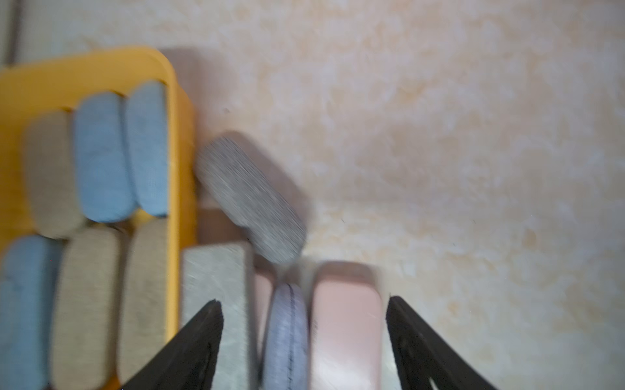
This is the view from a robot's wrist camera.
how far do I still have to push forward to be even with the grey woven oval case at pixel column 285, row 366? Approx. 1.7 inches.
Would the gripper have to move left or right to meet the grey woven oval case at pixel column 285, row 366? Left, judging by the image.
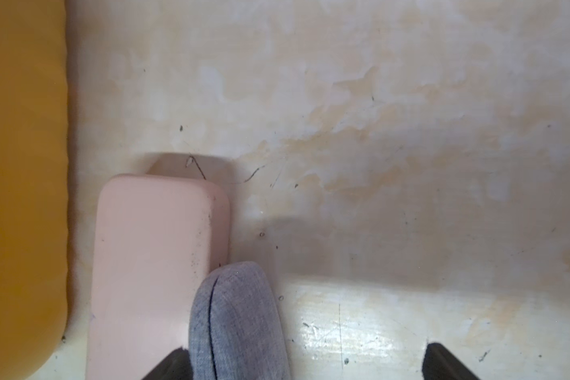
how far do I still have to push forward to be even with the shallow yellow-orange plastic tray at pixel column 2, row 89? Approx. 3.3 inches.
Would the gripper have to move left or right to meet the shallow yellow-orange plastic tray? Left, judging by the image.
